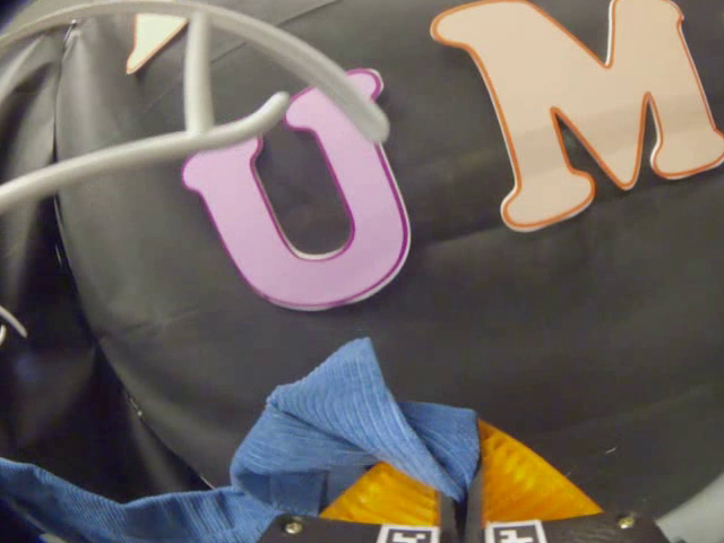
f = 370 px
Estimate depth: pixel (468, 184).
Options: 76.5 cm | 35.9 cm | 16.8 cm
35.9 cm
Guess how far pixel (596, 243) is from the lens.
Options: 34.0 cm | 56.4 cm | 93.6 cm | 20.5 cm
34.0 cm
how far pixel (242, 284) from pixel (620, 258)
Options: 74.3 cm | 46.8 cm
46.8 cm
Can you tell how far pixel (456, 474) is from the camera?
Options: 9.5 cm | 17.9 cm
9.5 cm
